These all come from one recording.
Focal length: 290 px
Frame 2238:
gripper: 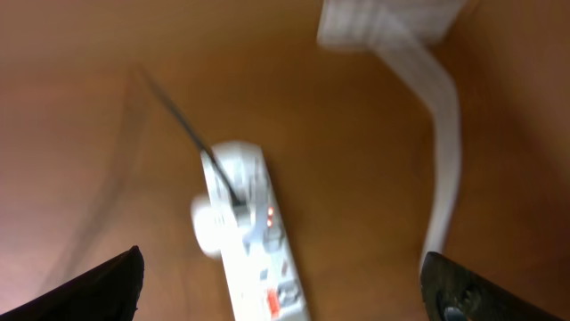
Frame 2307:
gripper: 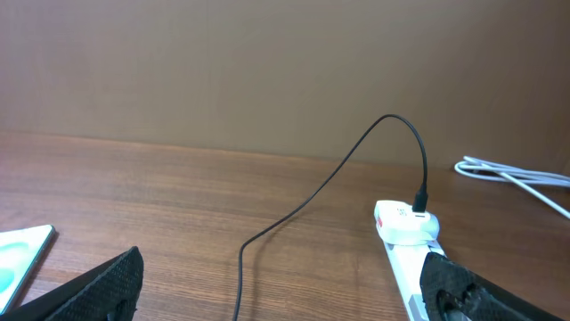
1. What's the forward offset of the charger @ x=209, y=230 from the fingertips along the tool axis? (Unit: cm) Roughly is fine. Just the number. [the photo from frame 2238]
14
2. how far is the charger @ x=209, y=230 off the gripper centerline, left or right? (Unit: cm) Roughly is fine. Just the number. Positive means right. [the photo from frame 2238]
-7
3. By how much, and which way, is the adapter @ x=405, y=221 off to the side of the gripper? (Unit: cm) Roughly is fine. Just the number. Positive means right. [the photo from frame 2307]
14
